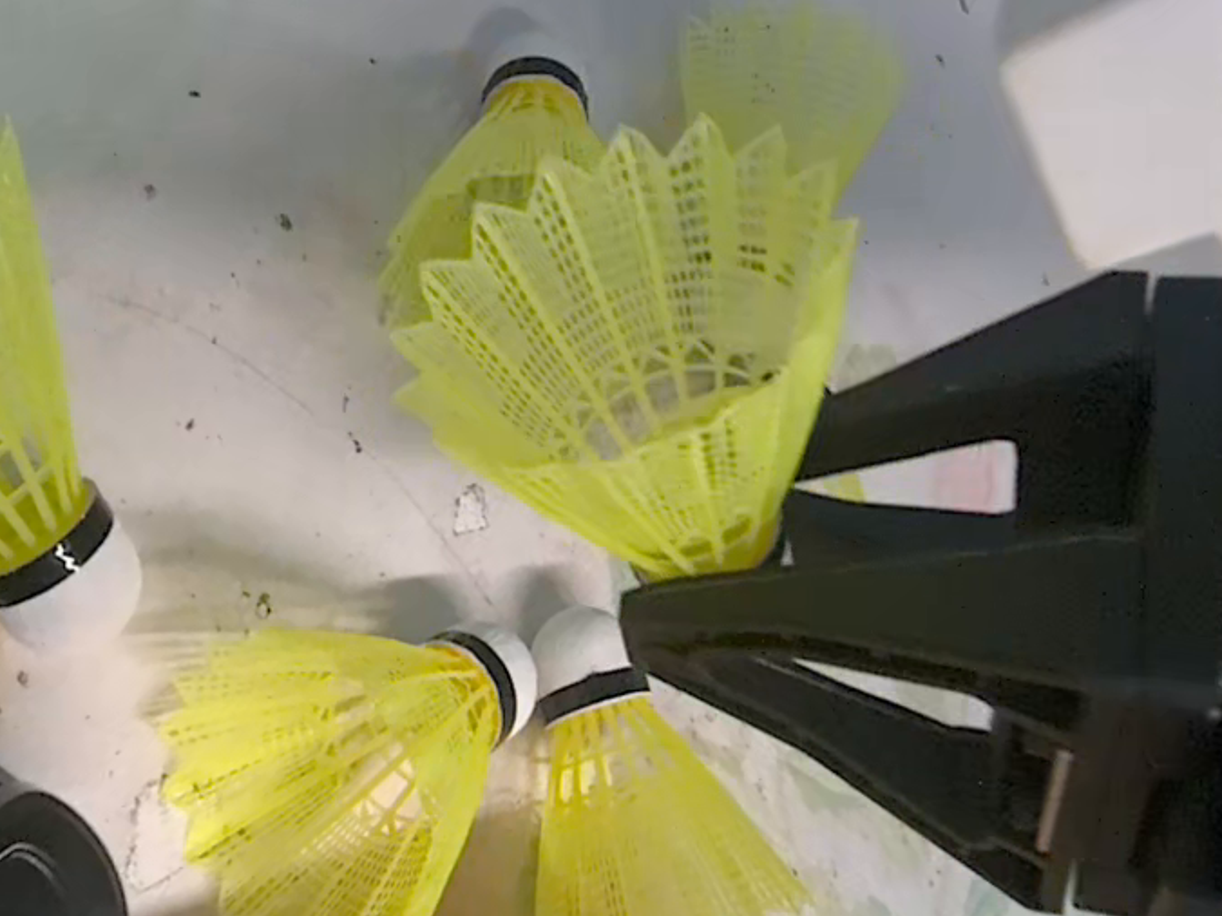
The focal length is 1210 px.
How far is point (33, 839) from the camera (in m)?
0.177
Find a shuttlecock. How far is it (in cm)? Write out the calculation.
Location: (332, 734)
Edges: (178, 695), (468, 832)
Size in pixels = sqrt((468 - 178)^2 + (832 - 695)^2) = 321 px
Physical size: about 6.0 cm
Distance = focal length * physical size / size in pixels = 1210 * 6.0 / 321 = 22.6 cm
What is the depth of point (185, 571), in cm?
24.3
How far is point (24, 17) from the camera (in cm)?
23.4
